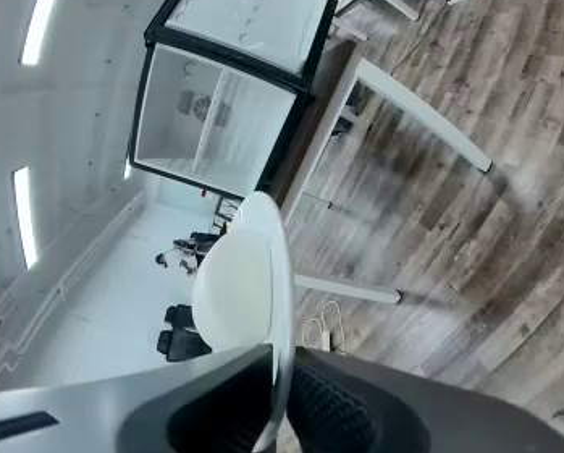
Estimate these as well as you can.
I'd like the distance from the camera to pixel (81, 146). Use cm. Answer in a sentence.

The distance between the lens and pixel (81, 146) is 396 cm.

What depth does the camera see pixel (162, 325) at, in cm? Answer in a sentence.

Pixel (162, 325) appears at a camera distance of 371 cm.

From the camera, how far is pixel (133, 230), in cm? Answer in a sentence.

The scene depth at pixel (133, 230) is 490 cm.

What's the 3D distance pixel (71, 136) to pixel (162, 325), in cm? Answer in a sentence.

Pixel (71, 136) and pixel (162, 325) are 384 cm apart.

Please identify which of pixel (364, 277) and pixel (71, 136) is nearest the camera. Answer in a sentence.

Of pixel (364, 277) and pixel (71, 136), the shallower in depth is pixel (364, 277).

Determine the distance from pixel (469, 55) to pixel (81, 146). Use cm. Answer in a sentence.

Pixel (469, 55) and pixel (81, 146) sit about 585 cm from each other.

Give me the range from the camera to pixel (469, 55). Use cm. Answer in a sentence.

Judging by eye, pixel (469, 55) is 98 cm from the camera.

